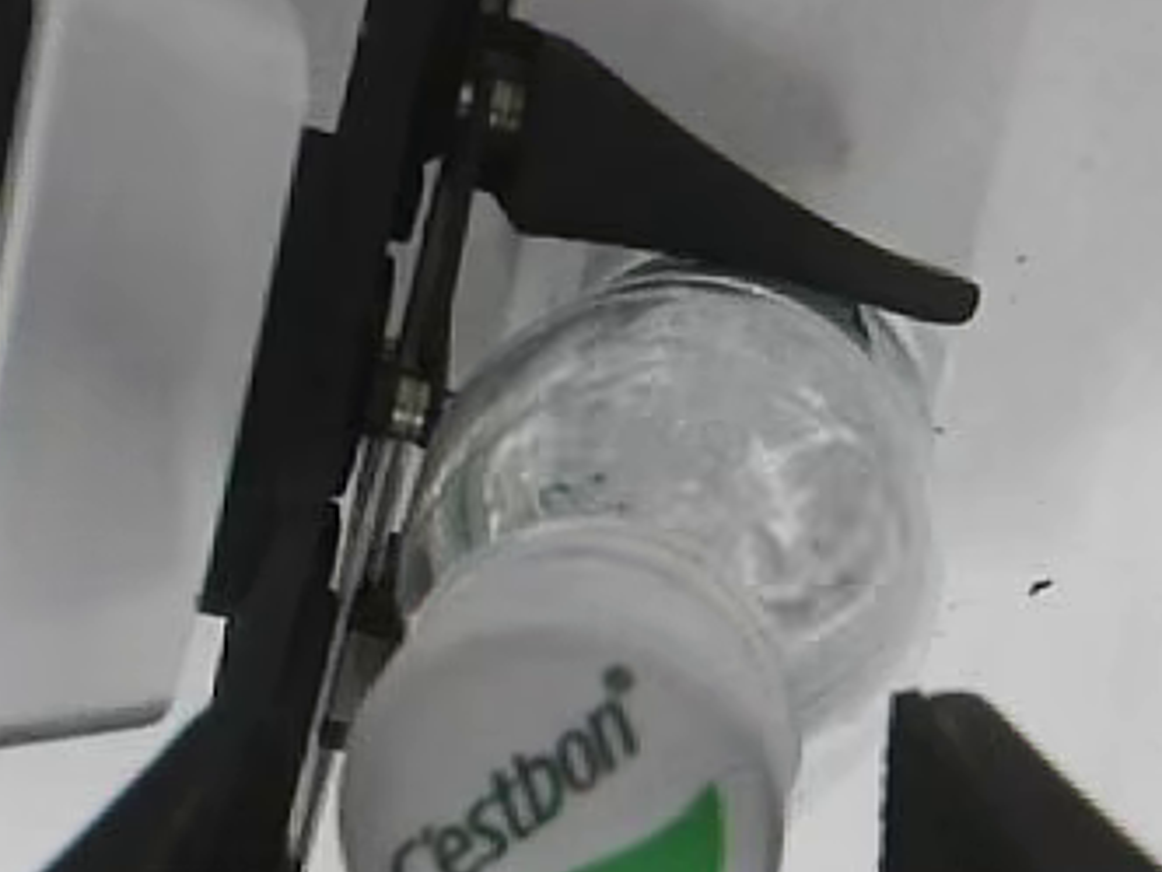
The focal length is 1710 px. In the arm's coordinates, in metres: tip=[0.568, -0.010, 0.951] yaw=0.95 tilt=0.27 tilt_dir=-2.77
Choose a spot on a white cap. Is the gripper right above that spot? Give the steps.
White cap: at (575, 740)
Spot straight below the gripper: (588, 823)
Gap right in the picture ~ 0.001 m
Gap up in the picture ~ 0.008 m
Picture right, in the arm's axes = (cos(yaw), sin(yaw)) = (cos(0.95), sin(0.95)) = (0.582, 0.813)
Picture up, in the arm's axes = (-sin(yaw), cos(yaw)) = (-0.813, 0.582)
Move = gap right * picture right + gap up * picture up = 0.001 * (0.582, 0.813) + 0.008 * (-0.813, 0.582) = (-0.006, 0.005) m
Target = tip + move = (0.568, -0.010) + (-0.006, 0.005) = (0.562, -0.005) m
Length of the move = sqrt((-0.006)**2 + 0.005**2) = 0.008 m
Lined up (within 0.02 m)? 0.008 < 0.02, so yes
